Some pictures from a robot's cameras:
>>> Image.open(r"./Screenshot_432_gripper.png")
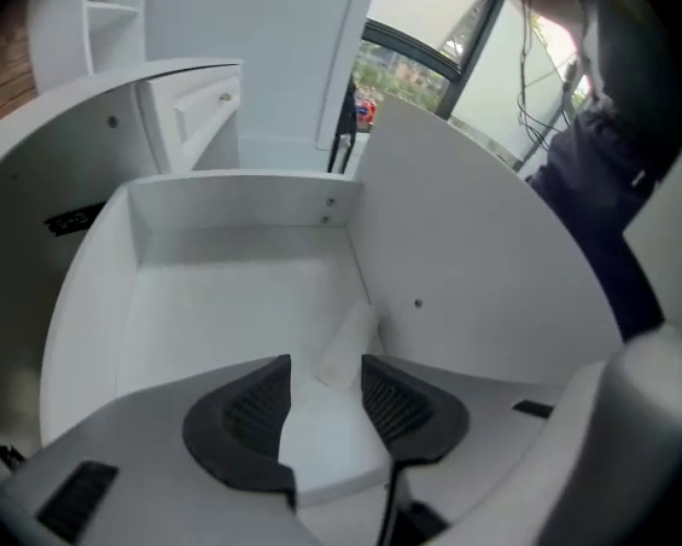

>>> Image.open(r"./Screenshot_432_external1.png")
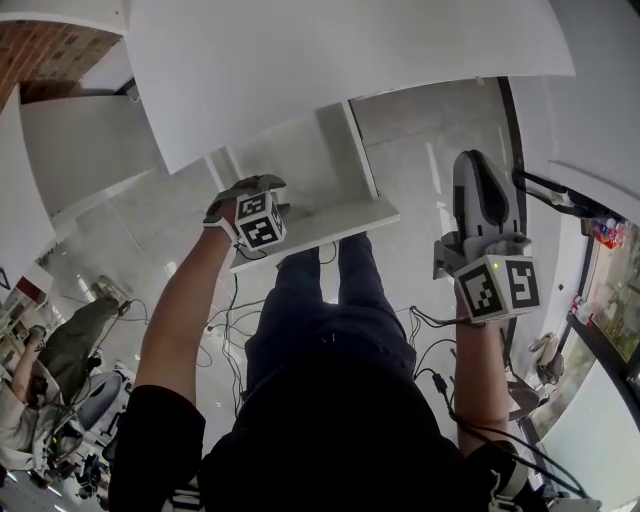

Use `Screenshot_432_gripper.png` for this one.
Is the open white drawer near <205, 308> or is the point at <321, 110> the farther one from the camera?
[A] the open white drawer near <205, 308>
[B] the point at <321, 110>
B
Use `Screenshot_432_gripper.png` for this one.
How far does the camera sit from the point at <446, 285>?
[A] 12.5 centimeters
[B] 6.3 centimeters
A
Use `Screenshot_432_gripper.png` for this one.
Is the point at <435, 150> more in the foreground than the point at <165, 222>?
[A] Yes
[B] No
A
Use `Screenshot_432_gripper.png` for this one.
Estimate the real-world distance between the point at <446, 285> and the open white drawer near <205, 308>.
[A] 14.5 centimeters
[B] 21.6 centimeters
B
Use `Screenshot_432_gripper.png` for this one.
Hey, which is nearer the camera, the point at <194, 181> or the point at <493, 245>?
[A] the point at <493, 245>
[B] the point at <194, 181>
A
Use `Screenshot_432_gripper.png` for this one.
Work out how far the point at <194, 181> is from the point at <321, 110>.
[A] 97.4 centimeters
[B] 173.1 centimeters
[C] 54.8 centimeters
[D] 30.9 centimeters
A
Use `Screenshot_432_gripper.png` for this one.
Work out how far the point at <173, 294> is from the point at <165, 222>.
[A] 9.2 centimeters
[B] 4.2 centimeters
A
